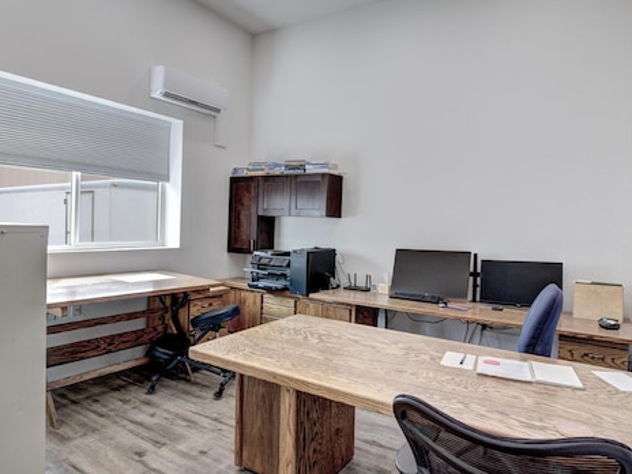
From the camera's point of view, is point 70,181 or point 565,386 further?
point 70,181

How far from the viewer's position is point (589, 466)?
873 mm

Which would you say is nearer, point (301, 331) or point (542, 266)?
point (301, 331)

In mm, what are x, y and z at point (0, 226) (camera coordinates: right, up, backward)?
(-1152, 39, -1510)

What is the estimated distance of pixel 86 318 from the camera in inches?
145

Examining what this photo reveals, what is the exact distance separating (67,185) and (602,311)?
461cm

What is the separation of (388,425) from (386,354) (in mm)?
1334

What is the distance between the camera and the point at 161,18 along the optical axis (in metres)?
4.05

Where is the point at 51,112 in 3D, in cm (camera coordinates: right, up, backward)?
(-222, 105, -342)

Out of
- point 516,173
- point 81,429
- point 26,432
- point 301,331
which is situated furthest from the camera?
point 516,173

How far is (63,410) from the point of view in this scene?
124 inches

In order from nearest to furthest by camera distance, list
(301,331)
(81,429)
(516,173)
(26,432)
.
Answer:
(26,432) → (301,331) → (81,429) → (516,173)

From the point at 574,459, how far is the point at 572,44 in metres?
3.56

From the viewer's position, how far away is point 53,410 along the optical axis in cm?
292

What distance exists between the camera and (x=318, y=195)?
427cm

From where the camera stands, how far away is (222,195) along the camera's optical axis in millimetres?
4892

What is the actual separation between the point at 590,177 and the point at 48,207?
15.4 ft

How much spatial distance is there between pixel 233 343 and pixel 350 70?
11.1 feet

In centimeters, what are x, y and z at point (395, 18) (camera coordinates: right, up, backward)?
(83, 227, -411)

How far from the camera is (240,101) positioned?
5.00m

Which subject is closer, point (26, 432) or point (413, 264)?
point (26, 432)

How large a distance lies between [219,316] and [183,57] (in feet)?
9.03

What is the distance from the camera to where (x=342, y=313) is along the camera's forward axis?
12.3 feet
